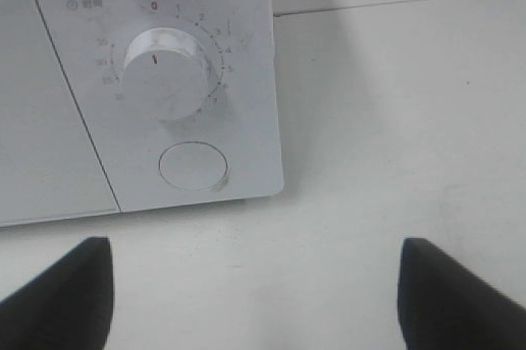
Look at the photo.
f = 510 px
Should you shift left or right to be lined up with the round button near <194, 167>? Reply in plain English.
In this image, the round button near <194, 167> sits on the gripper's left.
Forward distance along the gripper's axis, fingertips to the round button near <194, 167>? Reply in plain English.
Along the tool axis, the round button near <194, 167> sits beyond the tool tip by 142 mm.
